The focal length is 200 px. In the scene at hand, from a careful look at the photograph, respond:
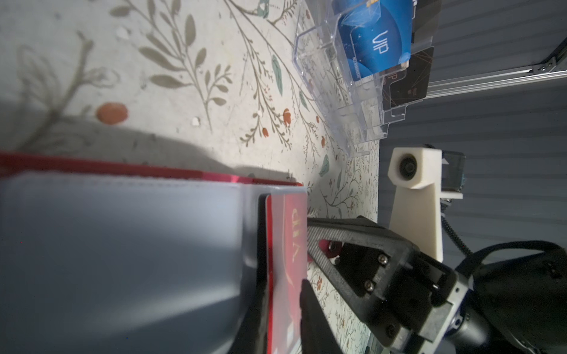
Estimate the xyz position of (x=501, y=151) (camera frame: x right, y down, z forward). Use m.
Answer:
(0.650, -0.071, 0.598)

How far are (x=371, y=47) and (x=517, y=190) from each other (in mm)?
717

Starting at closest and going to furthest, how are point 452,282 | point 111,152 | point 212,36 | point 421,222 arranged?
point 111,152 < point 212,36 < point 452,282 < point 421,222

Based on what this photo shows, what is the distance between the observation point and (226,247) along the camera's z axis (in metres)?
0.08

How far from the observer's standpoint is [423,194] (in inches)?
6.34

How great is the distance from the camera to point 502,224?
0.57m

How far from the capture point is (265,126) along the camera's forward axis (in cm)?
12.2

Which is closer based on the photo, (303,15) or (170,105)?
(170,105)

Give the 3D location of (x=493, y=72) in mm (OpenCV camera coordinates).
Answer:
(641, -299, 611)

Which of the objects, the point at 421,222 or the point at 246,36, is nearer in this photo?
the point at 246,36

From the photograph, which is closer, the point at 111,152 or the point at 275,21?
the point at 111,152

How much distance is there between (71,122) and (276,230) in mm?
80

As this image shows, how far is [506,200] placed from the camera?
1.893 ft

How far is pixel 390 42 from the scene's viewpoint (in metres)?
0.18

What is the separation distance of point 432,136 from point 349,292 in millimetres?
750

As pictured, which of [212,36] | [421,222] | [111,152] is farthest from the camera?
[421,222]

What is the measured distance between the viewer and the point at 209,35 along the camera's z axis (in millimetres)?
87

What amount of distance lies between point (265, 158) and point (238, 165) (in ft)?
0.08

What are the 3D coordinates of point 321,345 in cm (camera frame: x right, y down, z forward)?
(1.1, 4.7, 6.0)

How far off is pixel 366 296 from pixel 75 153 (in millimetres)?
166

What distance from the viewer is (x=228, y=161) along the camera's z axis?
97mm

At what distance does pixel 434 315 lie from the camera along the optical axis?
4.92 inches

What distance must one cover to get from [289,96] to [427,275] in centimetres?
15.3
